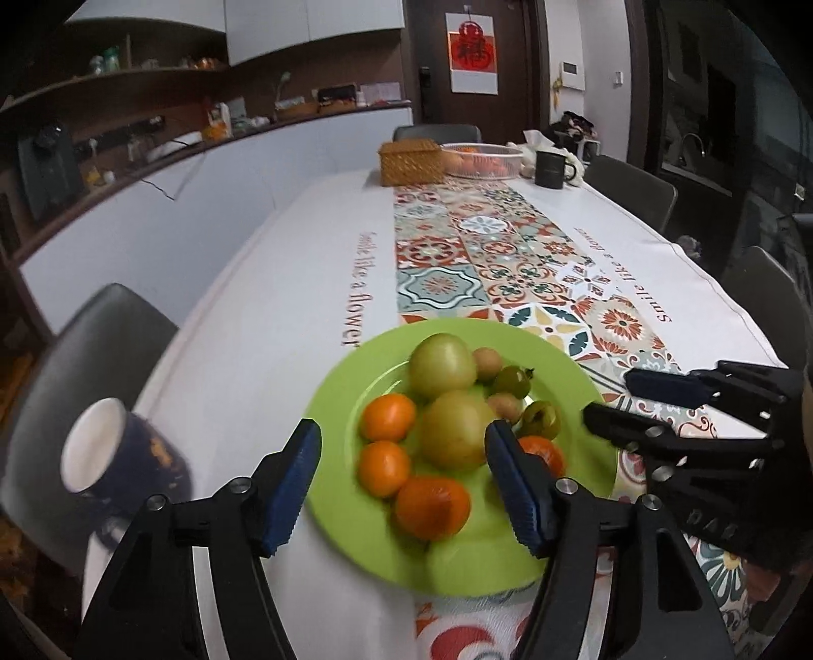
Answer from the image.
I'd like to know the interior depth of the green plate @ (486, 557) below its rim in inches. 0.7
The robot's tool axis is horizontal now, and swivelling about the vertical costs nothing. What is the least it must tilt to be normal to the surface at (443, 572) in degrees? 74
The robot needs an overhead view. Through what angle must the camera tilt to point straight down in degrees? 50
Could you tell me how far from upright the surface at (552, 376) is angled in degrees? 74
